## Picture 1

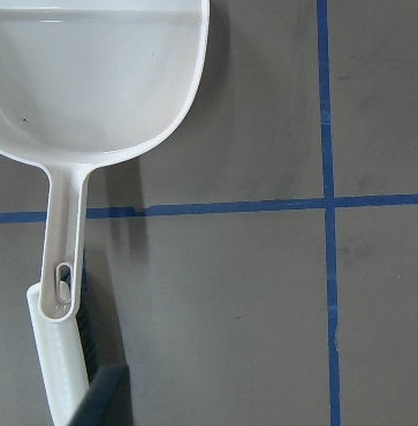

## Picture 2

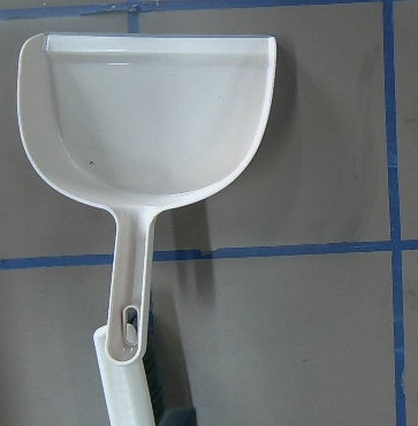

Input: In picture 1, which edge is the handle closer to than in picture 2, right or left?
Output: left
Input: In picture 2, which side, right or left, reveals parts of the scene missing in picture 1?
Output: left
